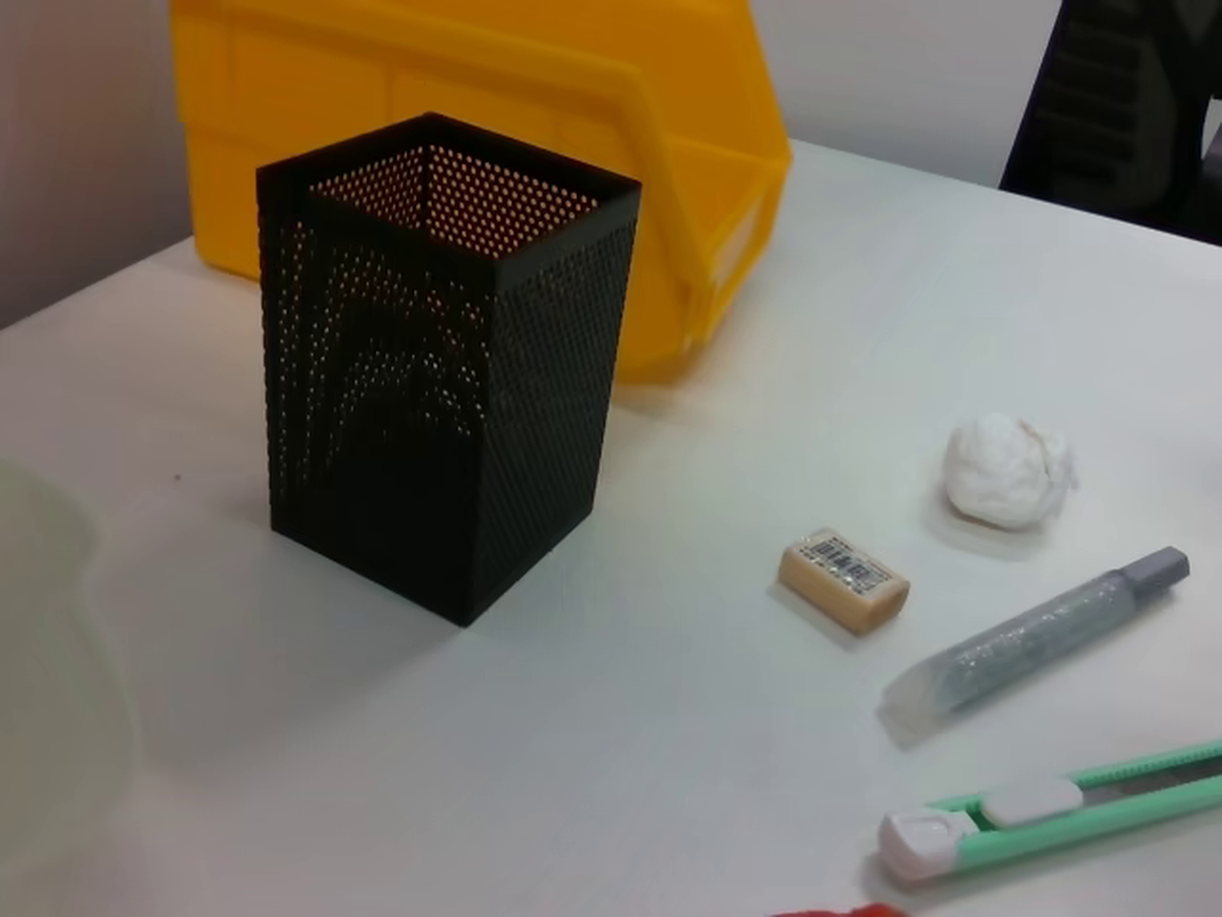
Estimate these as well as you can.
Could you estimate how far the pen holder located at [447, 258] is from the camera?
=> 26.2 cm or so.
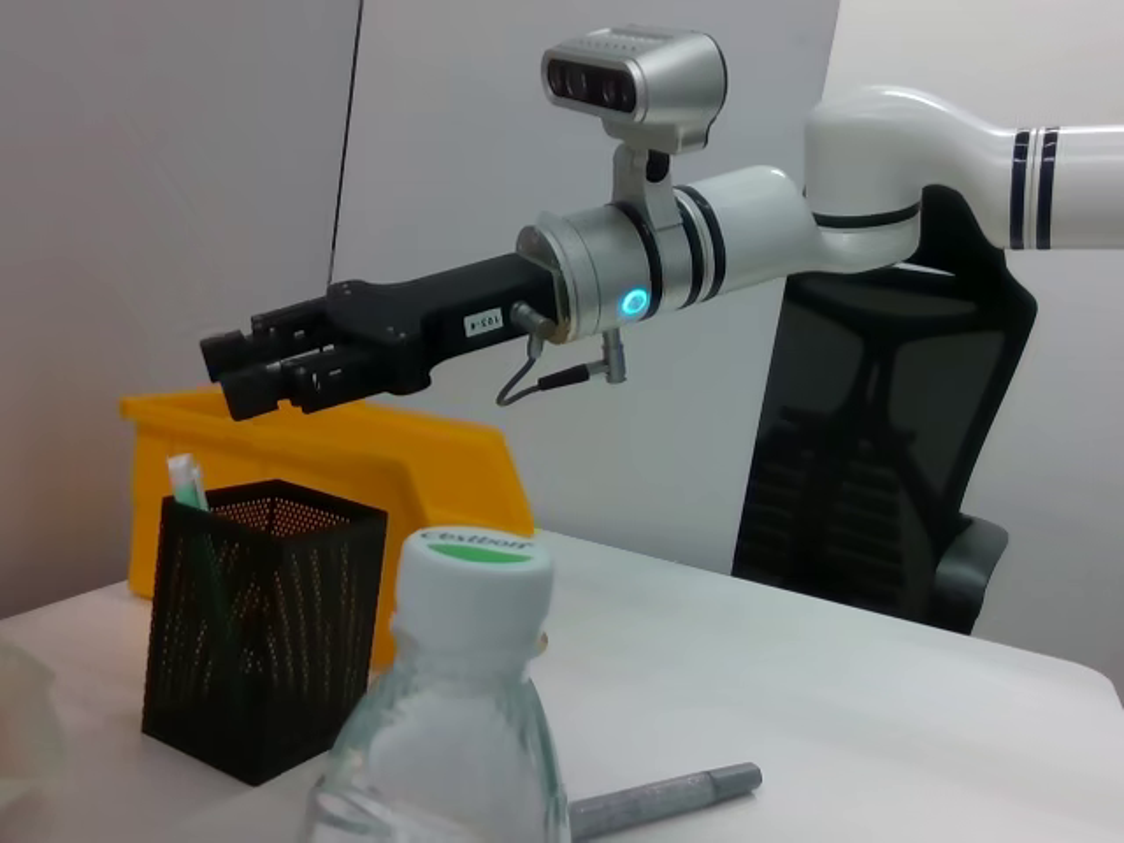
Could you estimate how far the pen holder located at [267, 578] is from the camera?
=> 44.0 cm or so.
